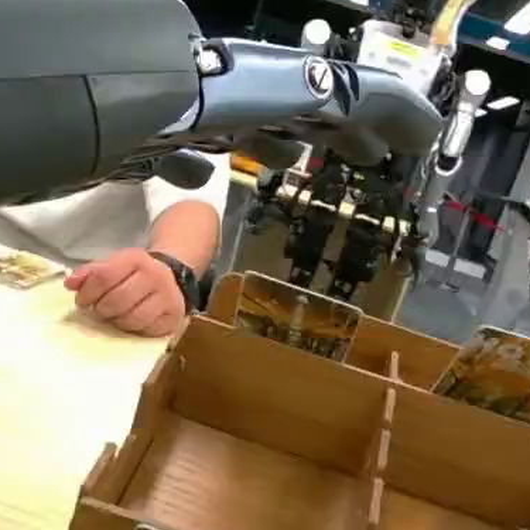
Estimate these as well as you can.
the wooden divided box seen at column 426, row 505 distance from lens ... 29.9cm
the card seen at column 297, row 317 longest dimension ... 5.5cm
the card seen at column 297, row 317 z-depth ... 27.7cm
